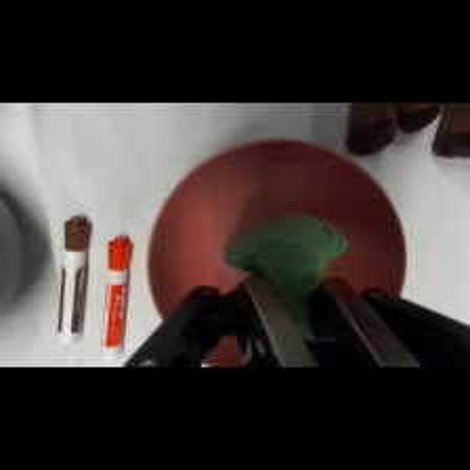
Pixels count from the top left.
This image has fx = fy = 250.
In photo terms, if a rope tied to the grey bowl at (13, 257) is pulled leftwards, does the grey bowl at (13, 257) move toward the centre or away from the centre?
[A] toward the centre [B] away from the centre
[B] away from the centre
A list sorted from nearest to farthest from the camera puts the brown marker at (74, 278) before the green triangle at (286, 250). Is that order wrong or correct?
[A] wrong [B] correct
[A] wrong
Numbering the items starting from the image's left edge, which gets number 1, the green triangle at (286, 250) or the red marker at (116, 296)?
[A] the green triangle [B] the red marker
[B] the red marker
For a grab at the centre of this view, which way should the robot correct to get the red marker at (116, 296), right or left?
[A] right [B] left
[B] left
